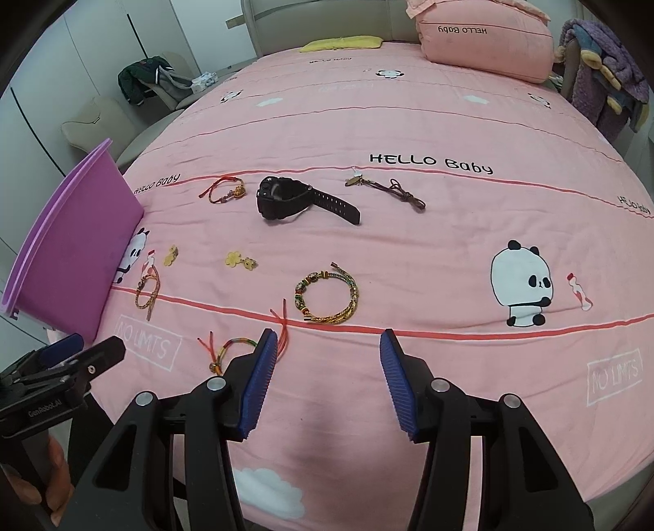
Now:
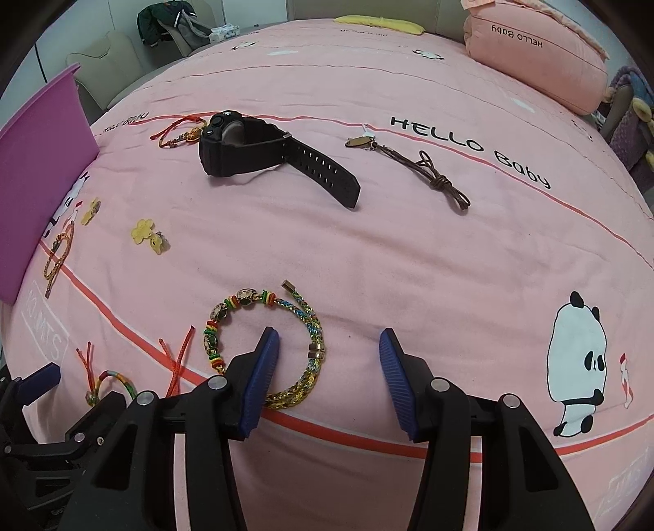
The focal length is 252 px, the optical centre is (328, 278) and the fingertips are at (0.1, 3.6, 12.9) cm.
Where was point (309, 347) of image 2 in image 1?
[350, 290]
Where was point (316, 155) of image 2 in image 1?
[331, 197]
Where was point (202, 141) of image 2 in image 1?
[258, 199]
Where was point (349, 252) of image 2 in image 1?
[362, 246]
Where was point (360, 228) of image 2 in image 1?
[365, 233]
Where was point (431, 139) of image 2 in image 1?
[398, 165]
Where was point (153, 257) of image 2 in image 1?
[247, 272]
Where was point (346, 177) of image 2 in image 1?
[350, 208]
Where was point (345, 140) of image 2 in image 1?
[344, 181]
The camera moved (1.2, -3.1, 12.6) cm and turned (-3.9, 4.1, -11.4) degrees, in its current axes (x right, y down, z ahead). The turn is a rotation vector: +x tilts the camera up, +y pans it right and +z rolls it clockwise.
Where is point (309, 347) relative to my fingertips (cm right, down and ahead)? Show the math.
Match in image 1: (350, 290)
Lens distortion: small
Corrected for the turn = (350, 290) rotated by (3.9, -4.1, 11.4) degrees = (331, 275)
Shift in y = 275 - 347 = -72 px
Pixels from centre = 275 - 278 = -3 px
Depth = (focal length * move down - pixels from centre * move ahead) / shift = (252 * (-3.1) - (-3) * 12.6) / (-72) = (-781.2 - (-37.8)) / (-72) = -743.4 / (-72) = 10.3 cm
Right of the camera = (x - centre x) * depth / focal length = (309 - 328) * 10.3 / 252 = -0.8 cm
Down from the camera = (y - centre y) * depth / focal length = (347 - 278) * 10.3 / 252 = 2.8 cm
Offset = (right, down, depth) - fingertips = (-0.8, 2.8, 10.3) - (0.1, 3.6, 12.9) = (-0.9, -0.8, -2.6) cm
Between the fingers? maybe
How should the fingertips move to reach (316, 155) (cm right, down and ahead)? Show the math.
Match in image 1: (331, 197)
Lens distortion: too large to triangulate
Depth ≈ 15.8 cm
Right of the camera ≈ -0.8 cm
Down from the camera ≈ -8.5 cm
Offset = (right, down, depth) - fingertips = (-0.8, -8.5, 15.8) - (0.1, 3.6, 12.9) = (-0.9, -12.1, 2.9) cm
Between the fingers? no
